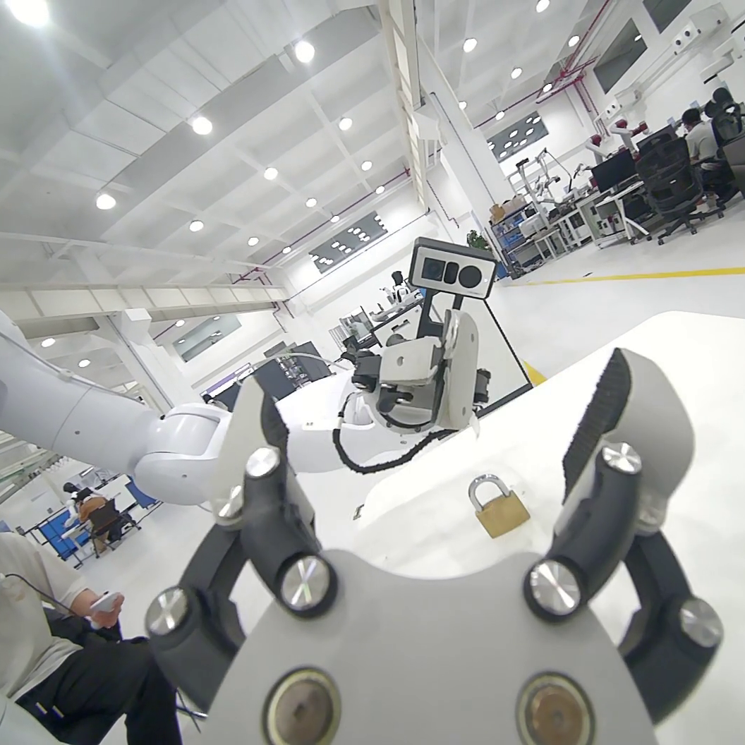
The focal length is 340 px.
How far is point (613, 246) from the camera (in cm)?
440.8
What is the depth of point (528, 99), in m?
5.82
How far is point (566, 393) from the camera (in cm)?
50.5
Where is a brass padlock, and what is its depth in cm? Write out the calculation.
Position in the image: (504, 513)
Endpoints: (477, 516), (512, 491)
Size in pixels = √((512 - 477)² + (516 - 491)²) = 43 px
Actual size ≈ 4.2 cm
Depth = focal length · actual size / size in pixels = 340 · 4.2 / 43 = 33.2 cm
